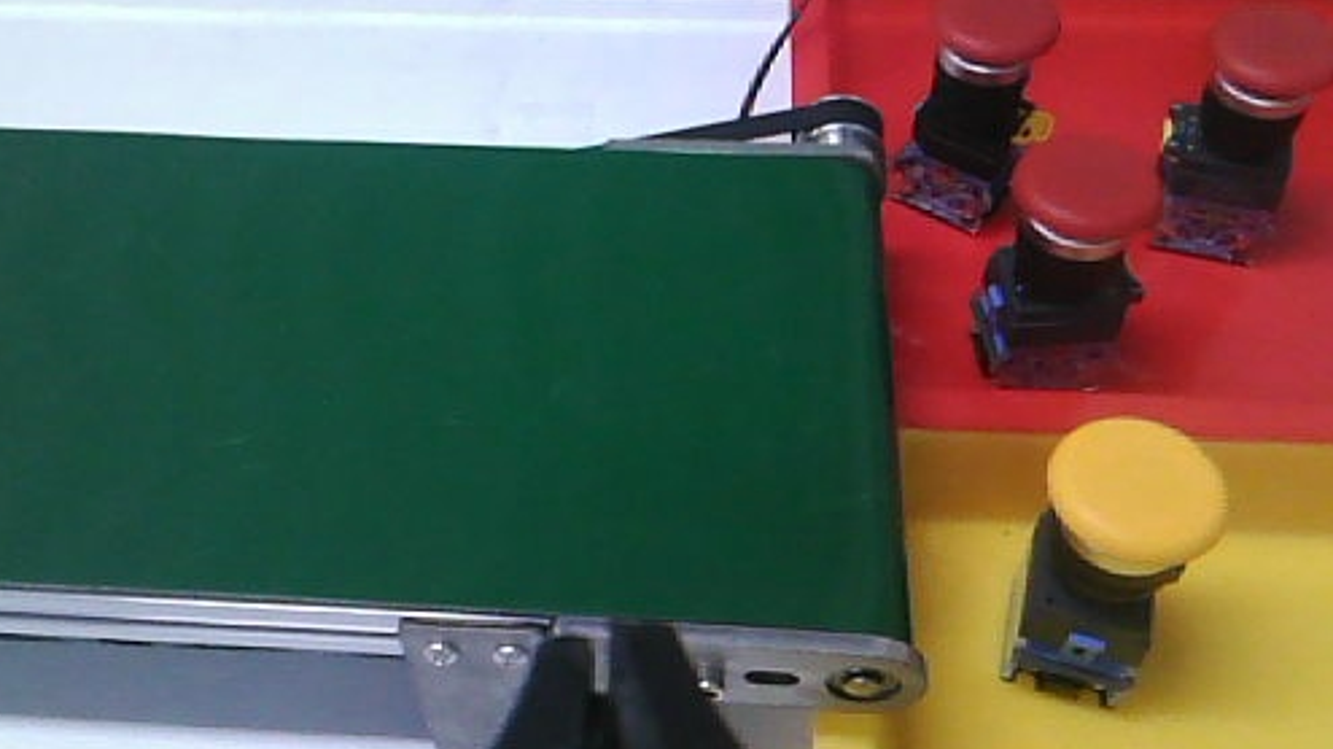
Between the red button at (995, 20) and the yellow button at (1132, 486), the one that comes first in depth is the yellow button.
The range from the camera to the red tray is sixteen inches.
